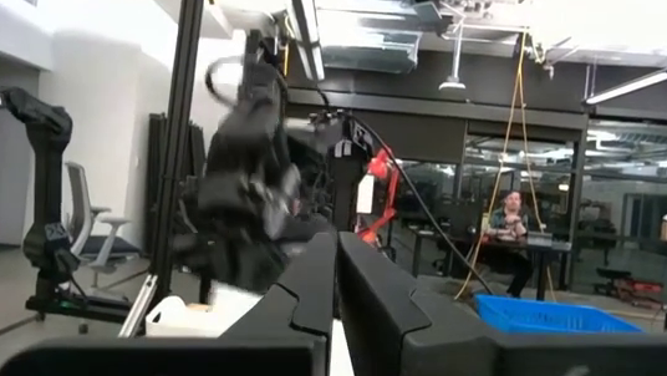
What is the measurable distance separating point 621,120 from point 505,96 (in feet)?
4.374

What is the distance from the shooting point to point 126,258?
11.905ft

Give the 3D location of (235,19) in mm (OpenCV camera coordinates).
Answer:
(-1113, -1915, 4529)

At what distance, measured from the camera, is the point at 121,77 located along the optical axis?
160.58 inches

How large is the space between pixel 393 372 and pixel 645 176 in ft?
19.646

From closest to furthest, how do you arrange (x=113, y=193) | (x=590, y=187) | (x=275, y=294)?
(x=275, y=294) < (x=113, y=193) < (x=590, y=187)

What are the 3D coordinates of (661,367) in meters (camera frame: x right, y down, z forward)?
(0.029, 0.016, 0.038)

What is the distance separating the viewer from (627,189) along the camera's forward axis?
15.961 ft

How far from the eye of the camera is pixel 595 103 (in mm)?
5007

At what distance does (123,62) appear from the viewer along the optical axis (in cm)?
409.5

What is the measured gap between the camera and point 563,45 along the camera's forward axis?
4791 mm

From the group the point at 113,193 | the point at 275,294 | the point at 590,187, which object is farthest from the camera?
the point at 590,187

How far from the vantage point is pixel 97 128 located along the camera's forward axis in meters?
4.027

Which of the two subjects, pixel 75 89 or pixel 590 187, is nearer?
pixel 75 89

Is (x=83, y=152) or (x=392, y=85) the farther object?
(x=392, y=85)

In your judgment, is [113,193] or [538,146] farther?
[538,146]

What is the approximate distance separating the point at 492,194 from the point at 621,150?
158.1cm

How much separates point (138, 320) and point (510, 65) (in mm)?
5361

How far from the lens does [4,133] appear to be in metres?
4.077

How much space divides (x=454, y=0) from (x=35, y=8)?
440.5 centimetres

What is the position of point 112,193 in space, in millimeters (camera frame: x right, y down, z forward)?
(-2256, 57, 3988)

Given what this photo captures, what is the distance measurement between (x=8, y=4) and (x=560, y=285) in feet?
21.562

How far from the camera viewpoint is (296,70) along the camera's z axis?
5292 mm
